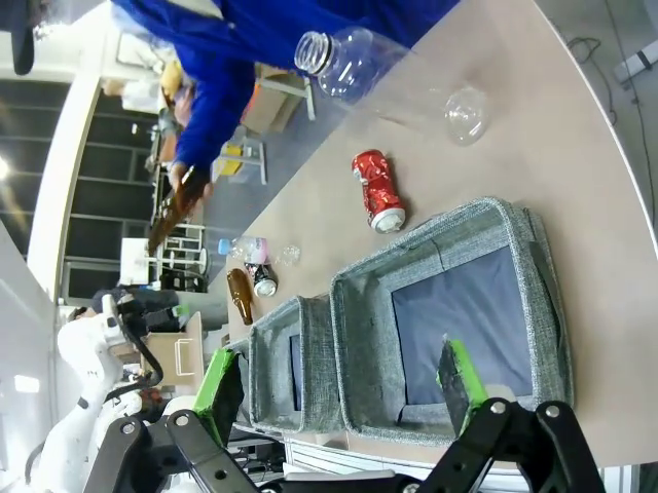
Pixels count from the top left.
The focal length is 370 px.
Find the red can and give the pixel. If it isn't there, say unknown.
(x=379, y=189)

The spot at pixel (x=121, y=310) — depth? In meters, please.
0.748m

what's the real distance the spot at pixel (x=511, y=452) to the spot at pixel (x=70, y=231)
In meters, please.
6.334m

